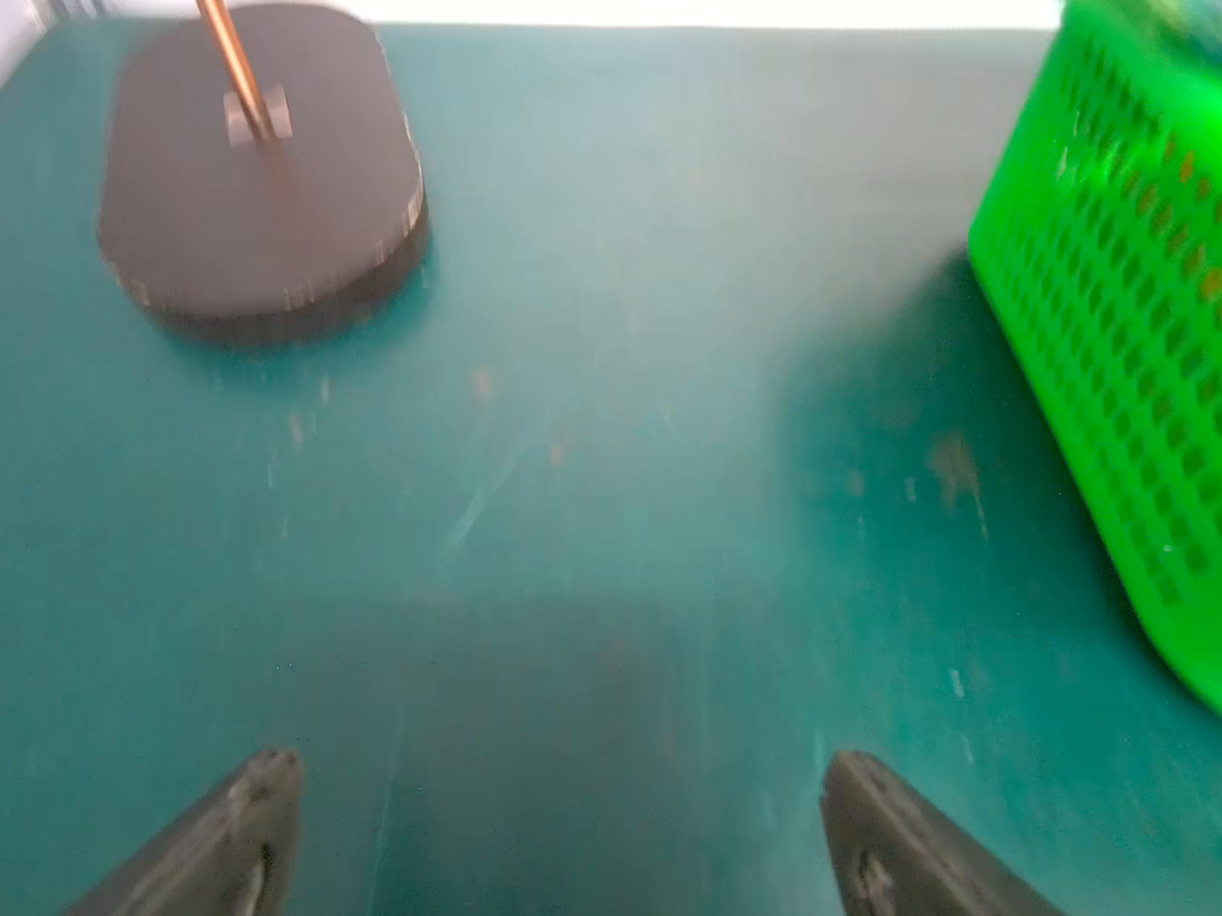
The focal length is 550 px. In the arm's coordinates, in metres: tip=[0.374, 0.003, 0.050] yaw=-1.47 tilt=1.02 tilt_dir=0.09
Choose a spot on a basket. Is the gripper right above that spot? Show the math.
Basket: pixel (1176, 355)
Where the gripper would land: (560, 797)
Gap right in the image ≈ 0.149 m
Gap up in the image ≈ 0.085 m
Image right, in the arm's axes = (cos(yaw), sin(yaw)) = (cos(-1.47), sin(-1.47)) = (0.101, -0.995)
Image up, in the arm's axes = (-sin(yaw), cos(yaw)) = (0.995, 0.101)
Move = gap right × image right + gap up × image up = 0.149 × (0.101, -0.995) + 0.085 × (0.995, 0.101) = (0.100, -0.140) m
New position = tip + move = (0.374, 0.003) + (0.100, -0.140) = (0.474, -0.137) m
Distance to move = √(0.100² + (-0.140)²) = 0.172 m
Lined up (within 0.02 m)? 0.172 ≥ 0.02, so no
